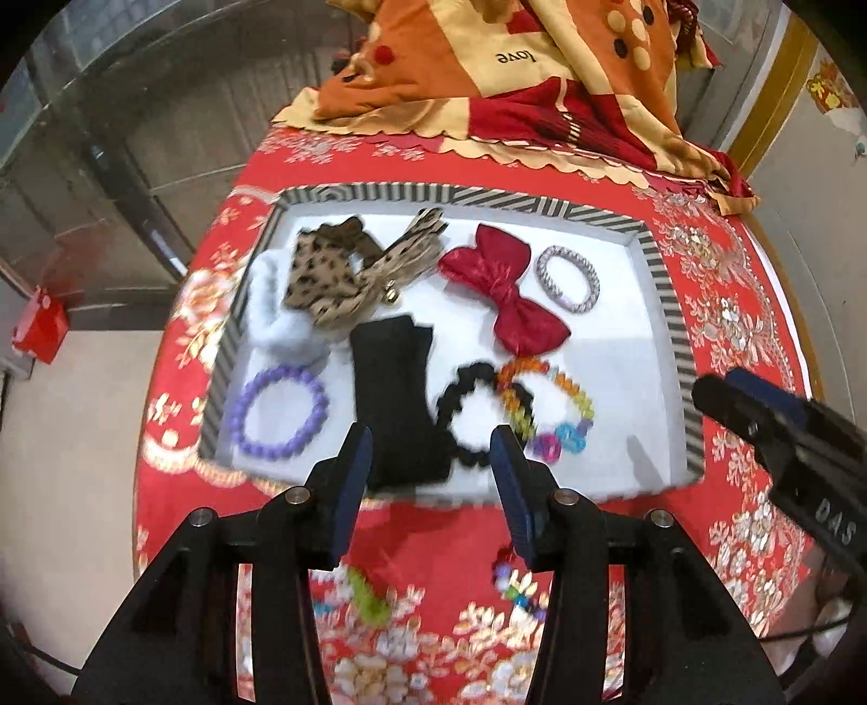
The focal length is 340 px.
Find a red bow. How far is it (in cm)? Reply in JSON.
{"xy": [503, 293], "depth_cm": 22.0}
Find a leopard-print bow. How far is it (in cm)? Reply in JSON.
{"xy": [336, 276], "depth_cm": 19.5}
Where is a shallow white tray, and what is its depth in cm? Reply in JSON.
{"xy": [658, 303], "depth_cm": 23.1}
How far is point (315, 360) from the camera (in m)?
0.214
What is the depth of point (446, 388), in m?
0.211
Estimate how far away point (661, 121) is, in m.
0.327
